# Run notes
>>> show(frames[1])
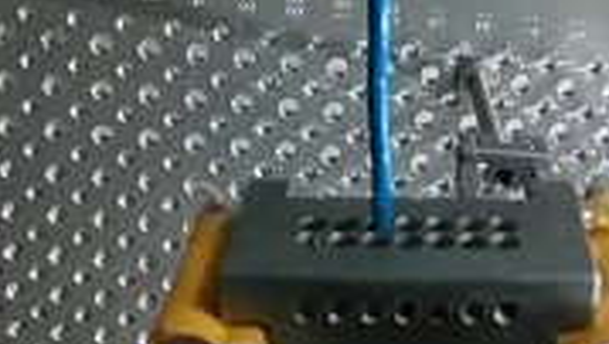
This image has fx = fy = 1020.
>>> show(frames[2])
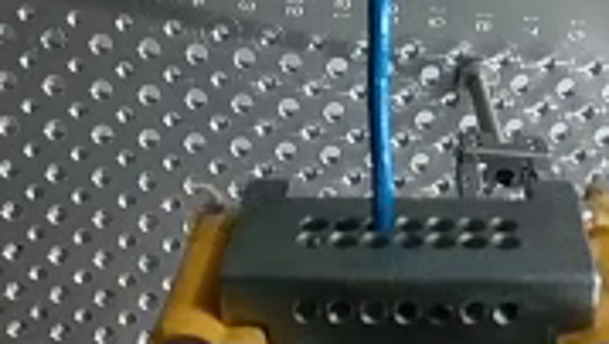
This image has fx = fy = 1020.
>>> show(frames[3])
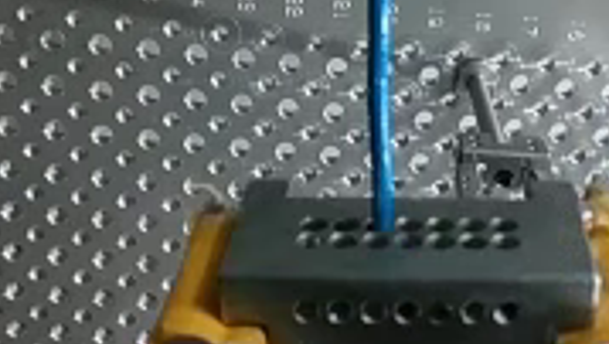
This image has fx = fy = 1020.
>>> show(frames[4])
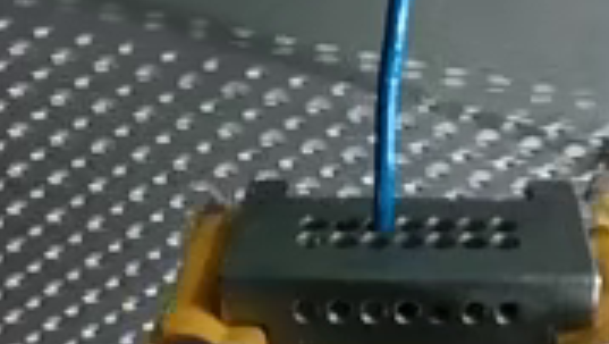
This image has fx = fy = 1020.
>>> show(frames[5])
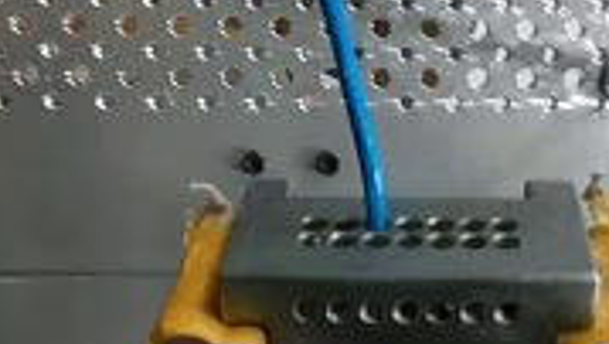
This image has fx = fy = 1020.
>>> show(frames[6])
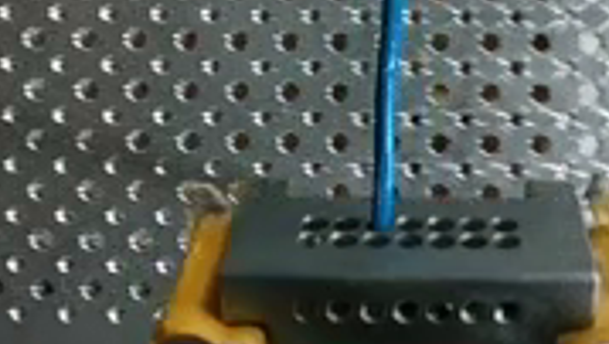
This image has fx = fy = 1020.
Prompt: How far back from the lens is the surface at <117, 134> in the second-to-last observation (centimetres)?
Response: I'd estimate 41.8 cm.

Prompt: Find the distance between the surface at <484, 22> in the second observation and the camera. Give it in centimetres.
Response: About 42.7 cm.

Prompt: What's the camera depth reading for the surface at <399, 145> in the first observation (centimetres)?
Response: About 45.0 cm.

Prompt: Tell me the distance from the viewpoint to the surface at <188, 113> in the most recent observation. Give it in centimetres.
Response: 41.2 cm, roughly.

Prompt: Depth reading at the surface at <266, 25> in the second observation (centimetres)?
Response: Approximately 43.6 cm.

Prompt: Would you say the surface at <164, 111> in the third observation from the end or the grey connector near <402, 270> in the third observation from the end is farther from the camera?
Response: The surface at <164, 111> in the third observation from the end, by depth.

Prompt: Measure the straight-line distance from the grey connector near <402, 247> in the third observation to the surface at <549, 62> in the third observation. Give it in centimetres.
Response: Roughly 33.1 cm in a straight line.

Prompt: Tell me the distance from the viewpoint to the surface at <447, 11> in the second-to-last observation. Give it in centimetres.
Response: Around 40.9 cm.

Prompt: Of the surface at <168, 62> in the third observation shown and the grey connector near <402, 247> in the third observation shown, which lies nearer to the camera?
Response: The grey connector near <402, 247> in the third observation shown is closer.

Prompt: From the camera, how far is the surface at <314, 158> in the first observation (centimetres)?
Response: Approximately 45.6 cm.

